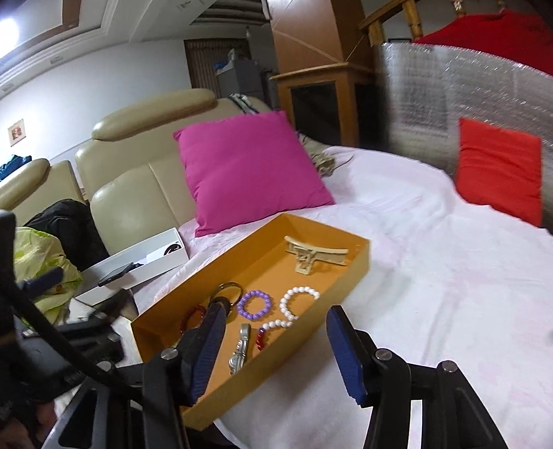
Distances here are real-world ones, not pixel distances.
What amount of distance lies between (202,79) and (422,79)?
432.5 cm

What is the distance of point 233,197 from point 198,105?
0.510 meters

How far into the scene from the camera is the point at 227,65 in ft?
12.065

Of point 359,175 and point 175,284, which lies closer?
point 175,284

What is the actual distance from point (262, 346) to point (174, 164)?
606mm

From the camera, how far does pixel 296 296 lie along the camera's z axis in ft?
1.158

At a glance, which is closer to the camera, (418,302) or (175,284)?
(418,302)

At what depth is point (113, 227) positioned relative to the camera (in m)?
0.571

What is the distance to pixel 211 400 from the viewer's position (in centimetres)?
19.4

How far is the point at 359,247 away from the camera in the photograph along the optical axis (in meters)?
0.359

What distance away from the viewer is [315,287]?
1.180ft

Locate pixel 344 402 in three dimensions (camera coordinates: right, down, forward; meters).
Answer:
(0.078, 0.198, 0.200)

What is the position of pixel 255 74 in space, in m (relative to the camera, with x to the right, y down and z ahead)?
(-0.391, -2.976, 3.909)

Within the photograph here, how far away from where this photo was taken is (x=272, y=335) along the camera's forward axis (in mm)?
302

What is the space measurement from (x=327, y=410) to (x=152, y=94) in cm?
457.0

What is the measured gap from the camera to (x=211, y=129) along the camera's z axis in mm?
636

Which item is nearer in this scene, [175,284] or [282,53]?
[175,284]
